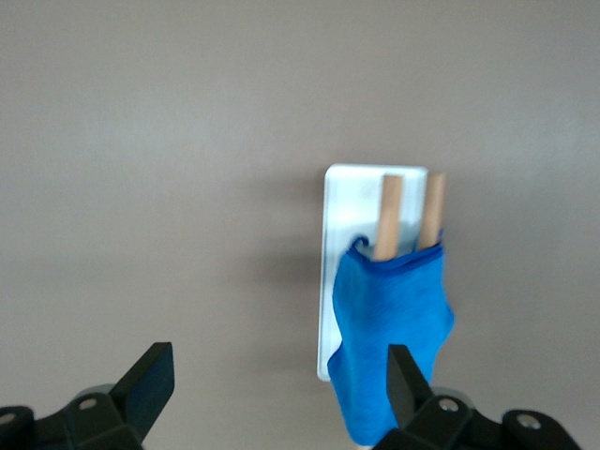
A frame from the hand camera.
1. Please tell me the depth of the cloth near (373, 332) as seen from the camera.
274 mm
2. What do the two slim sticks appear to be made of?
They appear to be made of wood.
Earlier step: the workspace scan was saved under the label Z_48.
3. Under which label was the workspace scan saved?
The workspace scan was saved under the label Z_48.
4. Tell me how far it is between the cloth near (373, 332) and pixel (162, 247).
240 mm
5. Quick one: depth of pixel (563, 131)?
379 mm
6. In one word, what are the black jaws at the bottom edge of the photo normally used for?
Gripping
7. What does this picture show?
A robot gripper's two black jaws are near a blue cloth item with two pale sticks poking out of it, next to a white rectangular object on a plain greyish surface.
